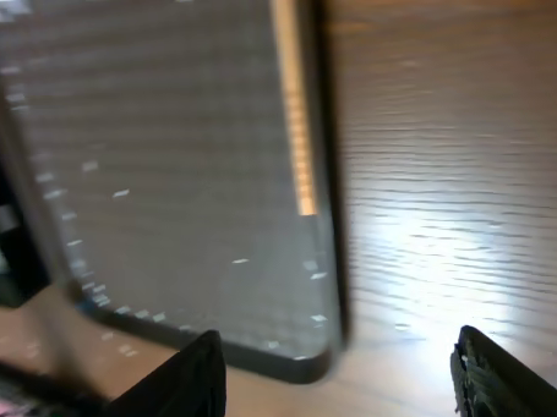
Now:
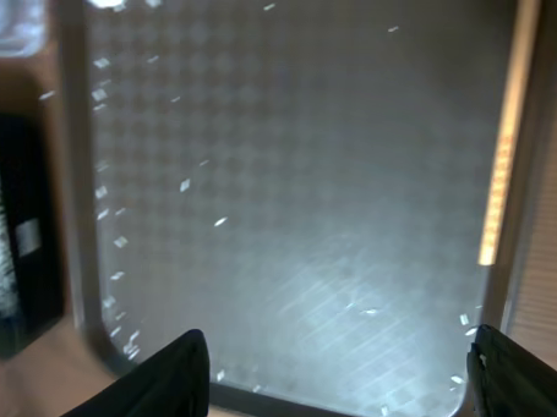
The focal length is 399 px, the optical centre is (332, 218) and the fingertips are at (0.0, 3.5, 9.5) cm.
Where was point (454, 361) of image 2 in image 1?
[310, 302]
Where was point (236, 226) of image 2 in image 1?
[134, 195]
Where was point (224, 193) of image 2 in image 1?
[118, 169]
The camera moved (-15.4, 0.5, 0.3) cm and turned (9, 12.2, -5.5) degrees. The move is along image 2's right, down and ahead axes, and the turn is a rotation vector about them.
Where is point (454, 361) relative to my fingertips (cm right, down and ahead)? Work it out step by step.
Match in image 1: (310, 302)
Lens distortion: small
Corrected for the turn = (310, 302) rotated by (-9, -12.2, 5.5) degrees = (207, 368)
Shift in x = 207 - 454 = -247 px
Pixels from centre = 207 - 332 = -125 px
Depth = (focal length * move right - pixels from centre * move ahead) / shift = (399 * (-15.4) - (-125) * 0.3) / (-247) = (-6144.6 - (-37.5)) / (-247) = -6107.1 / (-247) = 24.7 cm
Right of the camera = (x - centre x) * depth / focal length = (454 - 332) * 24.7 / 399 = 7.6 cm
Down from the camera = (y - centre y) * depth / focal length = (361 - 218) * 24.7 / 399 = 8.9 cm
From the fingertips = (right, down, depth) - fingertips = (7.6, 8.9, 24.7) - (0.0, 3.5, 9.5) = (7.6, 5.4, 15.2) cm
Is that point where the fingertips would close? no
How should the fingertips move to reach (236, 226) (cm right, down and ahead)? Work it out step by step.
Match in image 1: (134, 195)
Lens distortion: small
Corrected for the turn = (134, 195) rotated by (-9, -12.2, 5.5) degrees = (14, 233)
Shift in x = 14 - 236 = -222 px
Pixels from centre = 14 - 332 = -318 px
Depth = (focal length * move right - pixels from centre * move ahead) / shift = (399 * (-15.4) - (-318) * 0.3) / (-222) = (-6144.6 - (-95.4)) / (-222) = -6049.2 / (-222) = 27.2 cm
Right of the camera = (x - centre x) * depth / focal length = (236 - 332) * 27.2 / 399 = -6.5 cm
Down from the camera = (y - centre y) * depth / focal length = (226 - 218) * 27.2 / 399 = 0.5 cm
From the fingertips = (right, down, depth) - fingertips = (-6.5, 0.5, 27.2) - (0.0, 3.5, 9.5) = (-6.5, -3.0, 17.7) cm
Is that point where the fingertips would close? no
